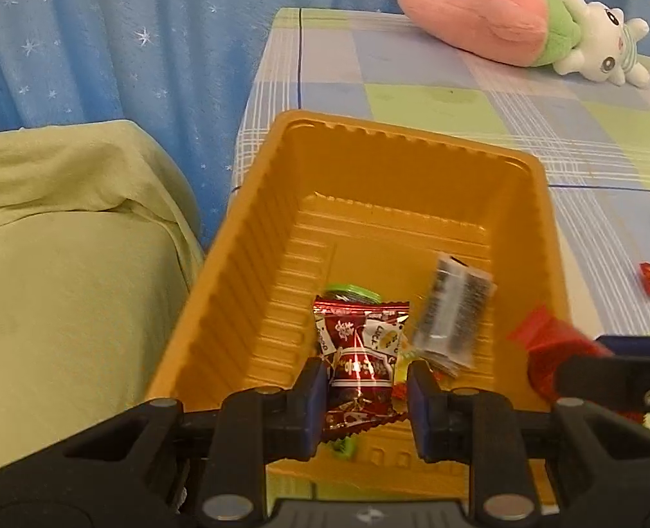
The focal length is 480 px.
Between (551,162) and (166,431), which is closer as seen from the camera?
(166,431)

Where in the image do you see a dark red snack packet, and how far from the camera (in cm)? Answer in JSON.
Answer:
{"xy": [359, 368], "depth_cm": 15.5}

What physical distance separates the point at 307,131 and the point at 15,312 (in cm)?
64.1

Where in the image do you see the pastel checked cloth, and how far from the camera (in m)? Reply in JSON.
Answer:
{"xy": [607, 135], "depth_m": 0.498}

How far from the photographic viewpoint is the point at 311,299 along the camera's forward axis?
0.333 m

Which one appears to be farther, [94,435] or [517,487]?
[94,435]

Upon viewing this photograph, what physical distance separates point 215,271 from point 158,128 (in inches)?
29.47

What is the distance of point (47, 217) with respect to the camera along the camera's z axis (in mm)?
834

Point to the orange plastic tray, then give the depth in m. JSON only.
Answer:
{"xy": [252, 244], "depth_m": 0.302}

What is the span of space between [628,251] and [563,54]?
0.329 metres

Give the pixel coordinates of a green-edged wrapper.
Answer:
[349, 291]

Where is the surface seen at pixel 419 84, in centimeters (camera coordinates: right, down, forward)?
(11.0, -21.5, 53.7)

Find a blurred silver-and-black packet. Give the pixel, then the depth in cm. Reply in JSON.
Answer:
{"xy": [456, 316], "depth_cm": 29.9}

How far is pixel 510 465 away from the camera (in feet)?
0.231

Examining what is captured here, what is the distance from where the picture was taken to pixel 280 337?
312mm

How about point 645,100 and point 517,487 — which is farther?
point 645,100

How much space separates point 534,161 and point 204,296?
26.7cm

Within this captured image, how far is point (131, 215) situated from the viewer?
85.2 cm

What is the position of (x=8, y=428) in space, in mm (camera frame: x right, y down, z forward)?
(-473, 242, 566)

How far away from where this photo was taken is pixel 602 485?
5.7 centimetres

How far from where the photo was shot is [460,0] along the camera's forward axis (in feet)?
1.824

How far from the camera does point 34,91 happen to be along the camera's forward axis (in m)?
0.824
